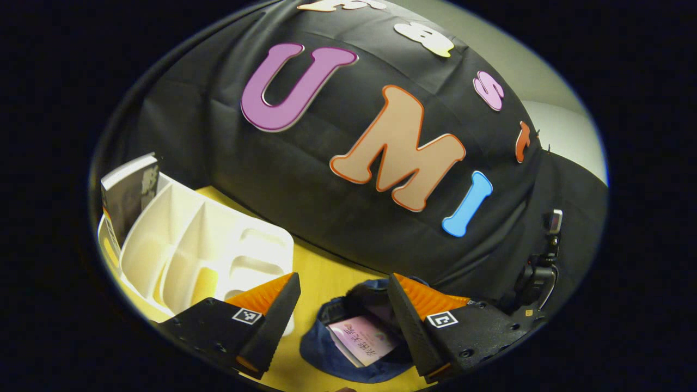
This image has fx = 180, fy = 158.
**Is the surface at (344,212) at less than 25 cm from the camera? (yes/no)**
no

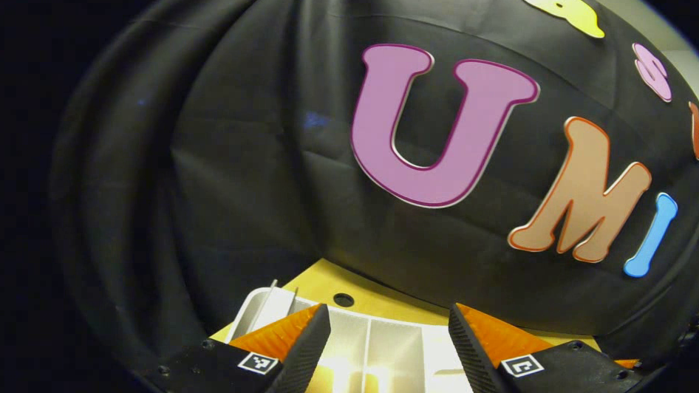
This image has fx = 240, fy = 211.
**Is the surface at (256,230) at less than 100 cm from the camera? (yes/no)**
yes

